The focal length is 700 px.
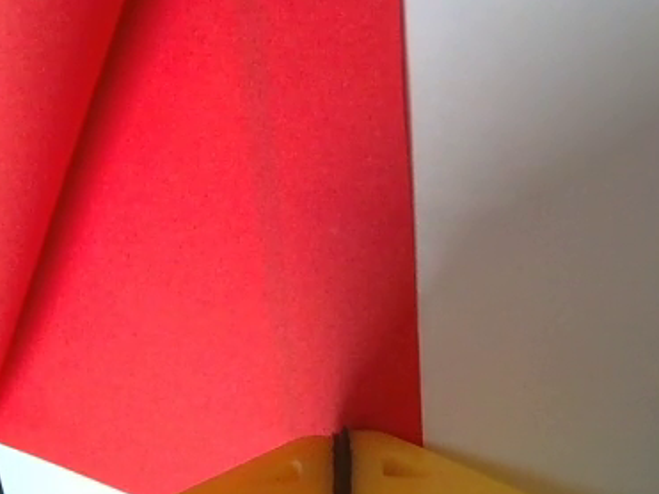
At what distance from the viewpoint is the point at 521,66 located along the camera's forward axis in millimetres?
64

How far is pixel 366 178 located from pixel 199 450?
6.1 centimetres

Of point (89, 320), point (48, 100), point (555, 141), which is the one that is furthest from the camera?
point (89, 320)

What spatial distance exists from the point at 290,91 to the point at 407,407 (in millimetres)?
40

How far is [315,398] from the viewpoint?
95 mm

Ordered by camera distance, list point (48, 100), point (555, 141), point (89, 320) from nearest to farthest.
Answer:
point (555, 141) → point (48, 100) → point (89, 320)

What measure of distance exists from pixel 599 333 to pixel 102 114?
0.072 m

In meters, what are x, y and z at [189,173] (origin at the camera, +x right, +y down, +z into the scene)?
(-0.019, -0.010, 0.093)

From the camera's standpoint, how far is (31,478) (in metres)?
0.162

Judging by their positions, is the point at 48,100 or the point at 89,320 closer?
the point at 48,100

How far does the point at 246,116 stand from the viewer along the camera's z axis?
0.276ft

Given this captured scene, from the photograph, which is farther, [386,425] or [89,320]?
[89,320]

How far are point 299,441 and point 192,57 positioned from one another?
0.161 feet

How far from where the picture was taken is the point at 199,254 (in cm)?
9.8

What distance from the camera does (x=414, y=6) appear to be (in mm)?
67

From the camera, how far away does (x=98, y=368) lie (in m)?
0.124

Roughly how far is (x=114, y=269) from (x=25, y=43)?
42 mm

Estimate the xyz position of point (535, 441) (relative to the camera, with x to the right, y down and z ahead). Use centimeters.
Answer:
(2.2, 2.1, 7.7)

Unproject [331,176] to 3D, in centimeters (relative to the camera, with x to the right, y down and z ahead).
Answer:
(0.0, -0.8, 8.0)

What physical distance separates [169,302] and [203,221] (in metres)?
0.018

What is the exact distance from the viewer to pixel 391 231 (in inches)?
3.08

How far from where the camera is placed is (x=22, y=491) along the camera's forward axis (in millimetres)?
169

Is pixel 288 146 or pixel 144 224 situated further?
pixel 144 224
